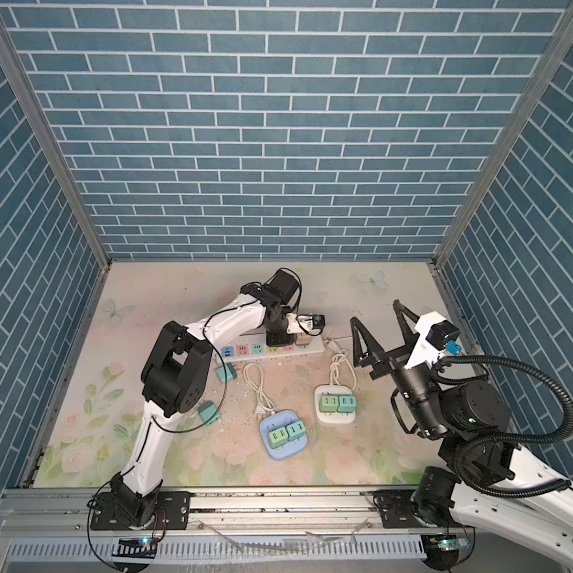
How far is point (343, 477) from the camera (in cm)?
80.2
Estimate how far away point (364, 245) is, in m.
1.224
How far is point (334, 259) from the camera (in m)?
1.278
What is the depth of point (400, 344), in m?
1.025
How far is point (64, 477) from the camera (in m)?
0.802
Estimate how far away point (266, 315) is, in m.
0.713
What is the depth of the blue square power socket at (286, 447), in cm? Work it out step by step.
Endpoints: (263, 449), (308, 445)
Physical size ≈ 10.5 cm
Apparent size = √((308 - 263)² + (449 - 445)²) = 45 px
Focal length ≈ 350 px
Distance from the camera = focal length × physical size / apparent size = 350 × 10.5 / 45 = 81.7 cm
